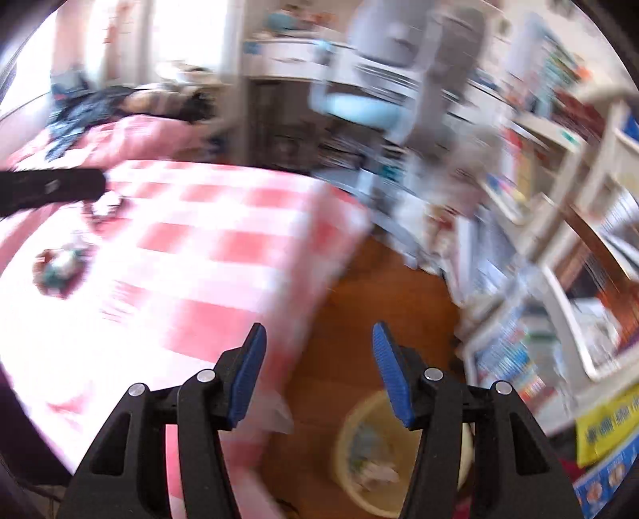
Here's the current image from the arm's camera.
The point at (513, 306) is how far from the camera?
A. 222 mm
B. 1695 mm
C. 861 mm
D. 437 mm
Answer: D
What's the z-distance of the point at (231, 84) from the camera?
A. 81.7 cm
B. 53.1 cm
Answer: A
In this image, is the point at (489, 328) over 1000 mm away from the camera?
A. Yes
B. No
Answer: B
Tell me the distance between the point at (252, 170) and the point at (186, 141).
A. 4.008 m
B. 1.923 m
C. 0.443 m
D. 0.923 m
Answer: C
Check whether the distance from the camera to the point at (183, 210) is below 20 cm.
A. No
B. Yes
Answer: A
